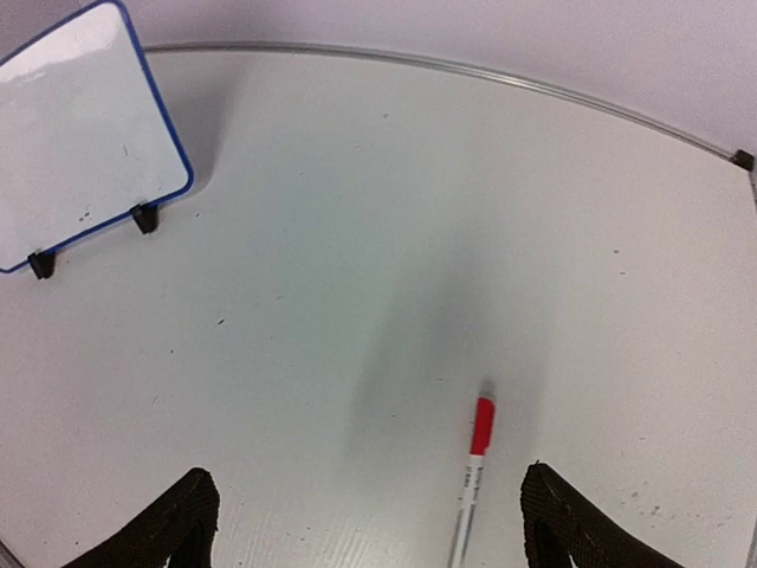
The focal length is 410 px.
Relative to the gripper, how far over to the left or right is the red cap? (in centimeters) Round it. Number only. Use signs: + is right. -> 8
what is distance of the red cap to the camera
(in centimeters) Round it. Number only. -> 28
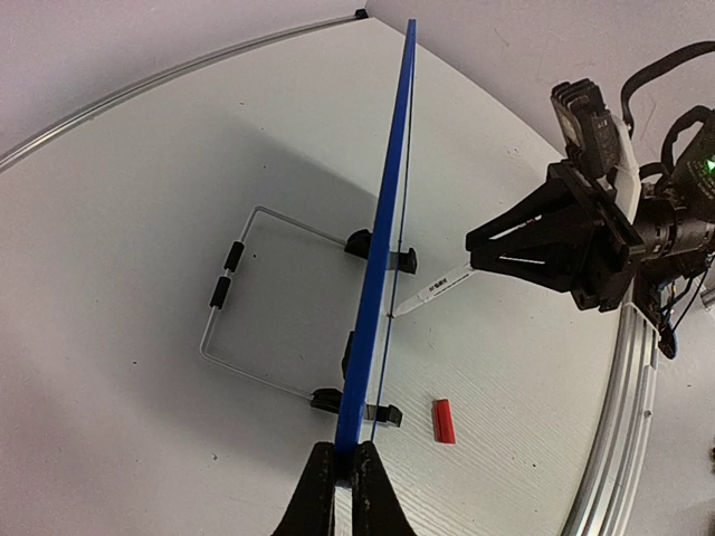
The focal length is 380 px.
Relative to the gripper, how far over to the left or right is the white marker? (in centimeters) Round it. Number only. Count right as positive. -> 8
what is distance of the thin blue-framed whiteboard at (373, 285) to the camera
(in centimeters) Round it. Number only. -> 11
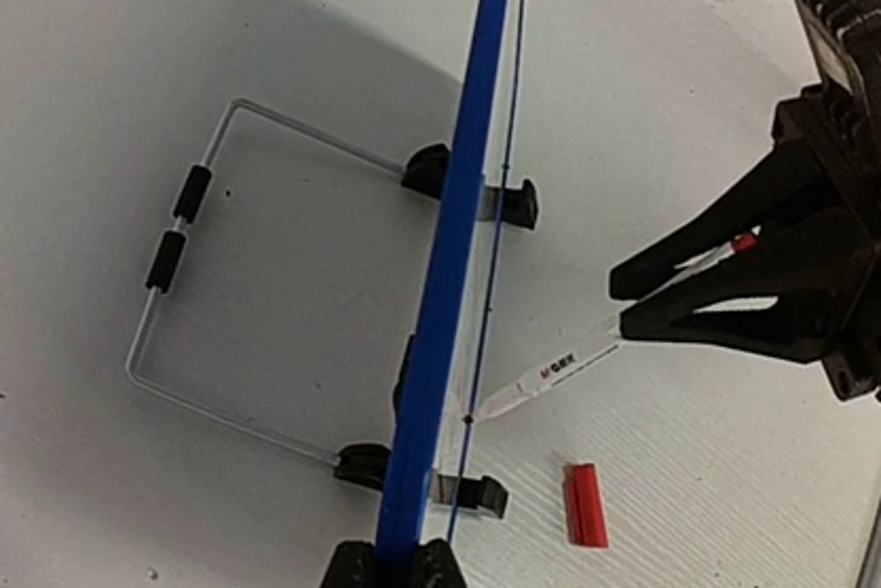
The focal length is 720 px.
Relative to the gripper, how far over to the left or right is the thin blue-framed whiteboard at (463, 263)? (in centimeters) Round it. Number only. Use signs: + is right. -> 1
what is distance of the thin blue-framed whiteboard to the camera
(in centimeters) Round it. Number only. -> 11
